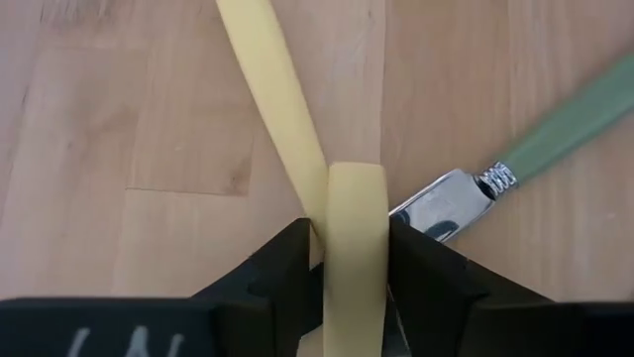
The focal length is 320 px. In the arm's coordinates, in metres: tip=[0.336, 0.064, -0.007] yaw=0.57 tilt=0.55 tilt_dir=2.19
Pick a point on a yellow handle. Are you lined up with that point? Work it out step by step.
Yellow handle: at (354, 228)
Where the gripper would land: (349, 237)
Gap right in the image ≈ 0.001 m
Gap up in the image ≈ 0.003 m
Image right, in the arm's axes = (cos(yaw), sin(yaw)) = (cos(0.57), sin(0.57)) = (0.842, 0.540)
Image up, in the arm's axes = (-sin(yaw), cos(yaw)) = (-0.540, 0.842)
Move = gap right * image right + gap up * image up = 0.001 * (0.842, 0.540) + 0.003 * (-0.540, 0.842) = (-0.001, 0.003) m
Goal = tip + move = (0.336, 0.064) + (-0.001, 0.003) = (0.335, 0.067) m
Length of the move = sqrt((-0.001)^2 + 0.003^2) = 0.003 m
Lined up (within 0.02 m)? 0.003 < 0.02, so yes
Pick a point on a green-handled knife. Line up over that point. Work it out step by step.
Green-handled knife: at (565, 129)
Where the gripper would land: (349, 237)
Gap right in the image ≈ 0.072 m
Gap up in the image ≈ 0.035 m
Image right, in the arm's axes = (cos(yaw), sin(yaw)) = (cos(0.57), sin(0.57)) = (0.842, 0.540)
Image up, in the arm's axes = (-sin(yaw), cos(yaw)) = (-0.540, 0.842)
Move = gap right * image right + gap up * image up = 0.072 * (0.842, 0.540) + 0.035 * (-0.540, 0.842) = (0.042, 0.068) m
Goal = tip + move = (0.336, 0.064) + (0.042, 0.068) = (0.378, 0.132) m
Length of the move = sqrt(0.042^2 + 0.068^2) = 0.080 m
Lined up before moving (within 0.02 m)? 0.080 >= 0.02, so no
